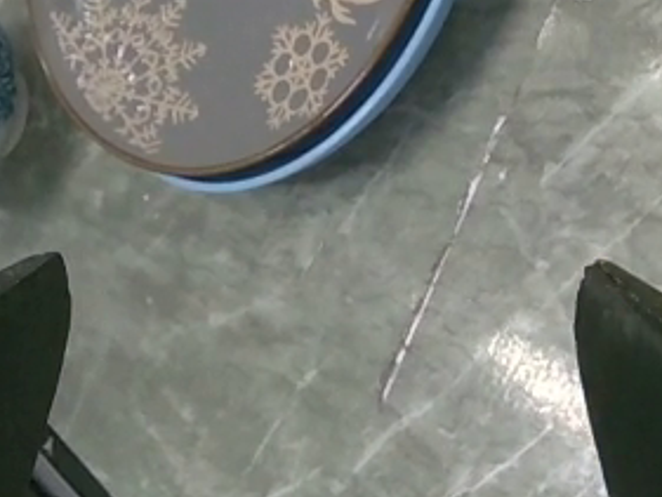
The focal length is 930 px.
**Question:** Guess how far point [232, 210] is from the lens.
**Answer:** 36.7 cm.

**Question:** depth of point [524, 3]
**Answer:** 28.9 cm.

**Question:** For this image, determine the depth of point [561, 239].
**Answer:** 27.6 cm.

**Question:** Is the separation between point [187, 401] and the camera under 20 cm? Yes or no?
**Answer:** No.

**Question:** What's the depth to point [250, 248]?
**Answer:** 35.9 cm.

